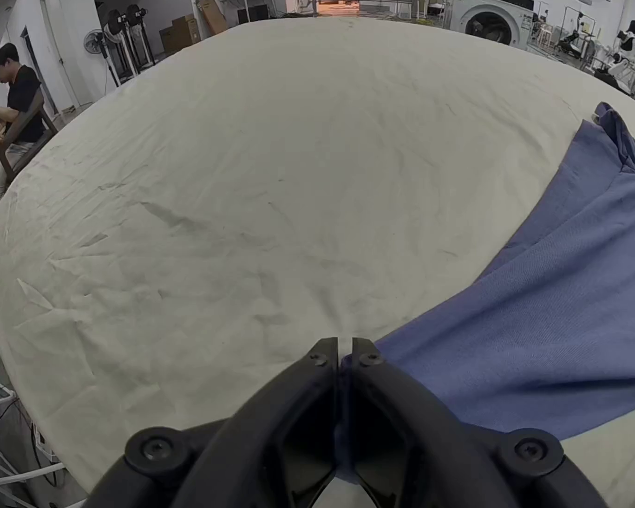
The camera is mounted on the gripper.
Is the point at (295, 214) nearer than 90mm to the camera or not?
No
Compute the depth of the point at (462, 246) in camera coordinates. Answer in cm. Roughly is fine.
Around 14cm
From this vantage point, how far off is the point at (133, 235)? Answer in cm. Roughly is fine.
Around 17cm
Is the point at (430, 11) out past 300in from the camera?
No
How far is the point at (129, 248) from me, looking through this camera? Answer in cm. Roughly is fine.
Around 16cm
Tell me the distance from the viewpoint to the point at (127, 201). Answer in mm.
Around 189mm
